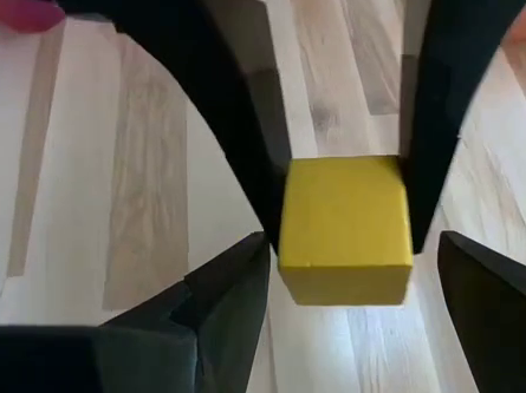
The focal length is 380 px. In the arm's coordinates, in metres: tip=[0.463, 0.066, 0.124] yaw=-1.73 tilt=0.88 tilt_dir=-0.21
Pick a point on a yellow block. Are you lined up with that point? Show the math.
Yellow block: pixel (346, 250)
Going straight down, the gripper lands at: (353, 248)
Gap right in the picture ≈ -0.005 m
Gap up in the picture ≈ -0.010 m
Picture right, in the arm's axes = (cos(yaw), sin(yaw)) = (cos(-1.73), sin(-1.73)) = (-0.159, -0.987)
Picture up, in the arm's axes = (-sin(yaw), cos(yaw)) = (0.987, -0.159)
Move = gap right * picture right + gap up * picture up = -0.005 * (-0.159, -0.987) + (-0.010) * (0.987, -0.159) = (-0.009, 0.007) m
New position = tip + move = (0.463, 0.066) + (-0.009, 0.007) = (0.454, 0.073) m
Distance to move = sqrt((-0.009)^2 + 0.007^2) = 0.011 m
Lined up (within 0.02 m)? 0.011 < 0.02, so yes
